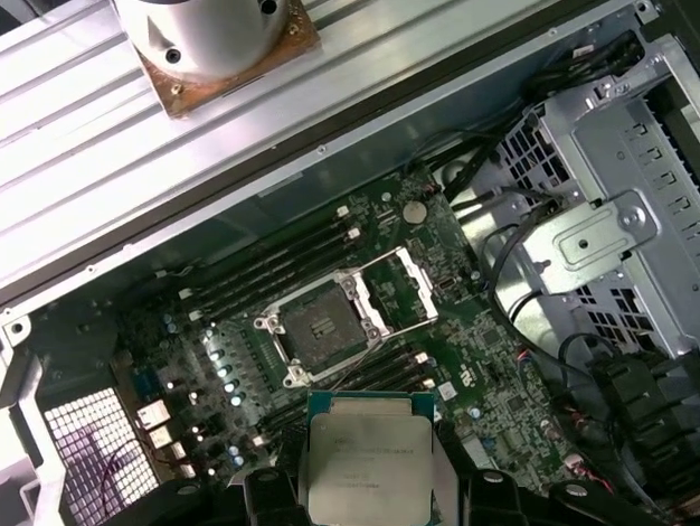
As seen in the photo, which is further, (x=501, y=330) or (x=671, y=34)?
(x=501, y=330)

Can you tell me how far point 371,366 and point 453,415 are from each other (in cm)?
8.0

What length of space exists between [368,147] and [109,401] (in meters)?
0.265

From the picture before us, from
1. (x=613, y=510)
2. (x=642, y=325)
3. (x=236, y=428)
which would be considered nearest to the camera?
(x=613, y=510)

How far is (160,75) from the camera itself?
1.330 feet

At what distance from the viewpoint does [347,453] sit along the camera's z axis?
0.151m

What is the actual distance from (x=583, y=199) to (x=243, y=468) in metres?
0.335

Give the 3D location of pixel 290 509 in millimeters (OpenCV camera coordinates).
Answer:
(-13, 53, 94)

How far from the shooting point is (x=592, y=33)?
0.278 metres

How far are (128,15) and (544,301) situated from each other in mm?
419

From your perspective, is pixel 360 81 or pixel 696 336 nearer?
pixel 696 336

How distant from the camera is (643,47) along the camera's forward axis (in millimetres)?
257

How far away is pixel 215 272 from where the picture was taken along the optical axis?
1.245 ft

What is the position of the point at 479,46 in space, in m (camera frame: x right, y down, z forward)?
(0.068, -0.115, 0.235)

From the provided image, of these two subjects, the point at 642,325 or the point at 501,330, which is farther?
the point at 501,330

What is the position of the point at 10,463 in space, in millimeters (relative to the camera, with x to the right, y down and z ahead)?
(-307, 182, 391)

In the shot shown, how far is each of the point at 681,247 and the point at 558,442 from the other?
0.181 metres

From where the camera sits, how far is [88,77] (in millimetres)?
420

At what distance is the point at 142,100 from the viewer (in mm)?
416

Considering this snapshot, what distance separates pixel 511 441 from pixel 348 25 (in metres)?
0.399

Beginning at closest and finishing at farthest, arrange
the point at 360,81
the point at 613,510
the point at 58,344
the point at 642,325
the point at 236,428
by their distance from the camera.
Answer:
the point at 613,510, the point at 58,344, the point at 642,325, the point at 236,428, the point at 360,81

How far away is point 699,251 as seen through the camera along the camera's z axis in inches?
11.56

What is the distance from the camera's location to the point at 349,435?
0.498ft
